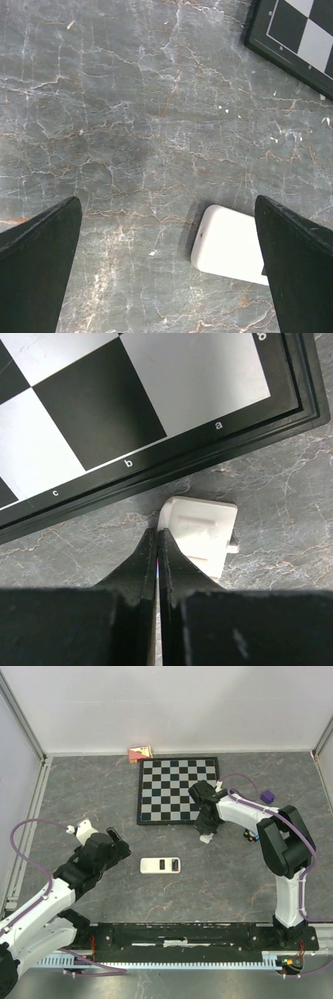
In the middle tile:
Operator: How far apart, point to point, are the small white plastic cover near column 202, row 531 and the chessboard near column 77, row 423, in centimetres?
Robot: About 7.6 cm
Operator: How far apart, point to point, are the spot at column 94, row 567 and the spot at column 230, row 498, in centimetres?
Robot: About 8.7 cm
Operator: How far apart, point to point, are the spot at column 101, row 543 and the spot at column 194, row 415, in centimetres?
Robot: About 9.2 cm
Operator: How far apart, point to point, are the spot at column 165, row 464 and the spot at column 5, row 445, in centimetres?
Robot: About 6.3 cm
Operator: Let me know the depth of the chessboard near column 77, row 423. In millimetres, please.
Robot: About 107 mm
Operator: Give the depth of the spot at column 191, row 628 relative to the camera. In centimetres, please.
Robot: About 3.2 cm
